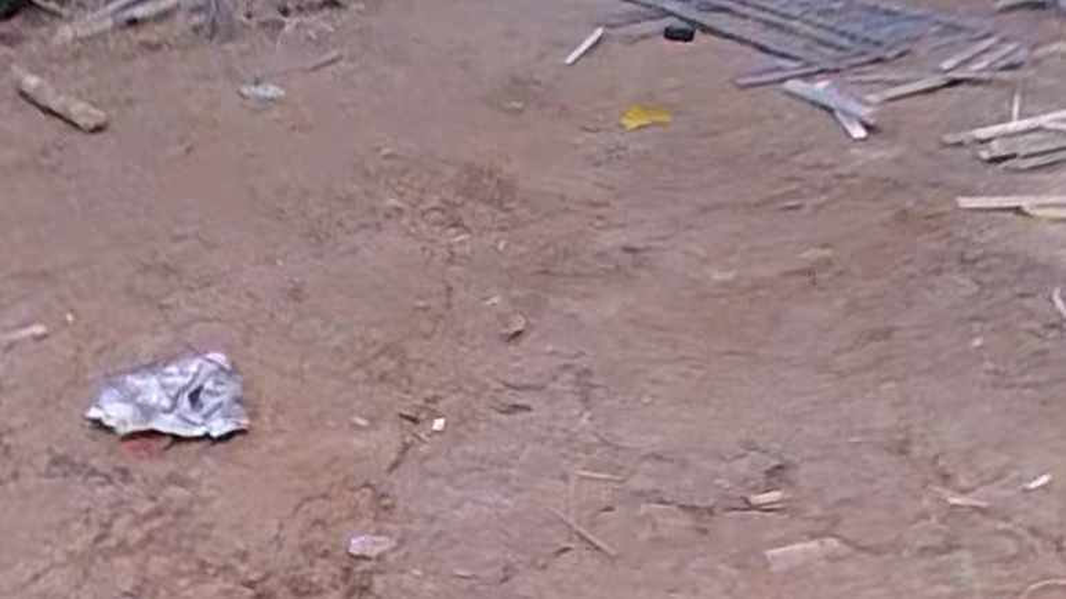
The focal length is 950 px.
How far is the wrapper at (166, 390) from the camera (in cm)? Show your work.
Edges: (84, 418), (243, 385)
Real span ≈ 22.4 cm
Span in pixels = sqrt((243 - 84)^2 + (418 - 385)^2) = 162 px
Depth = focal length * real span / span in pixels = 950 * 22.4 / 162 = 131.4 cm
